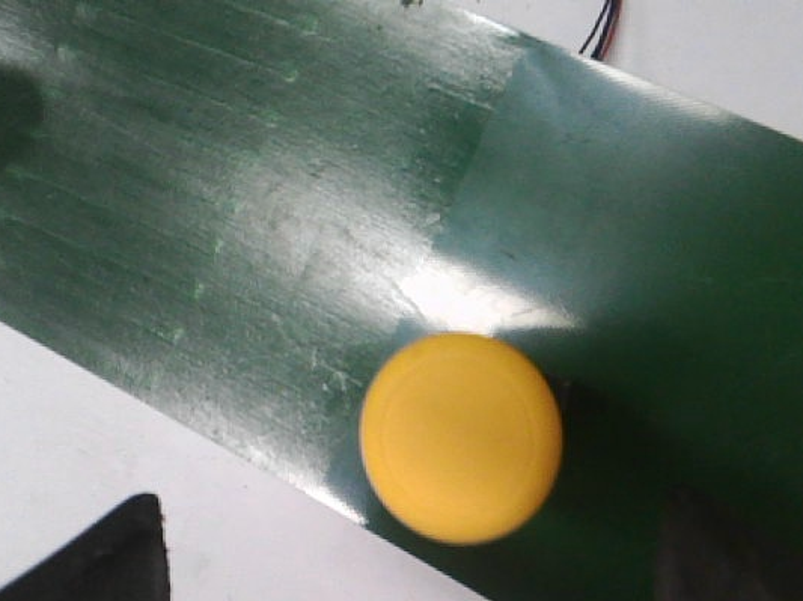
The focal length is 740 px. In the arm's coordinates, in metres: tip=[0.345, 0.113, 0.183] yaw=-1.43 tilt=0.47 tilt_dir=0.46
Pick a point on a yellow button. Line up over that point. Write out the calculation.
Yellow button: at (461, 430)
Going straight down, the gripper lands at: (443, 529)
Offset right in the image ≈ 0.004 m
Offset up in the image ≈ 0.018 m
Image right, in the arm's axes = (cos(yaw), sin(yaw)) = (cos(-1.43), sin(-1.43)) = (0.140, -0.990)
Image up, in the arm's axes = (-sin(yaw), cos(yaw)) = (0.990, 0.140)
Move = offset right · image right + offset up · image up = 0.004 · (0.140, -0.990) + 0.018 · (0.990, 0.140) = (0.018, -0.001) m
Target = tip + move = (0.345, 0.113) + (0.018, -0.001) = (0.363, 0.112) m
Distance to move = √(0.018² + (-0.001)²) = 0.018 m
Lined up before moving (within 0.02 m)? 0.018 < 0.02, so yes
